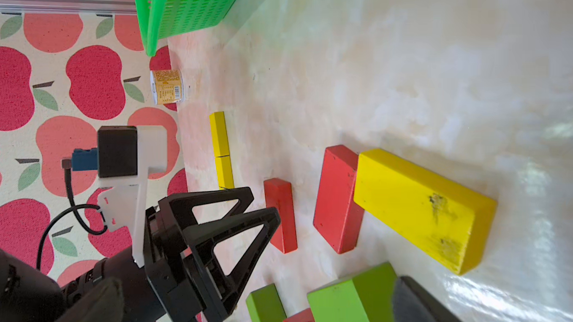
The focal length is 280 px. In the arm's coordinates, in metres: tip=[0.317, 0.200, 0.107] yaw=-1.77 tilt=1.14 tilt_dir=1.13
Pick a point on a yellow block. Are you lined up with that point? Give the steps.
Yellow block: at (423, 209)
Where the gripper would land if lowered vertically: (423, 232)
Gap right in the image ~ -0.001 m
Gap up in the image ~ 0.011 m
Image right, in the arm's axes = (cos(yaw), sin(yaw)) = (cos(-1.77), sin(-1.77)) = (-0.198, -0.980)
Image up, in the arm's axes = (-sin(yaw), cos(yaw)) = (0.980, -0.198)
Move = gap right * image right + gap up * image up = -0.001 * (-0.198, -0.980) + 0.011 * (0.980, -0.198) = (0.011, -0.001) m
Goal = tip + move = (0.317, 0.200) + (0.011, -0.001) = (0.328, 0.199) m
Distance to move = sqrt(0.011**2 + (-0.001)**2) = 0.011 m
Lined up (within 0.02 m)? 0.011 < 0.02, so yes
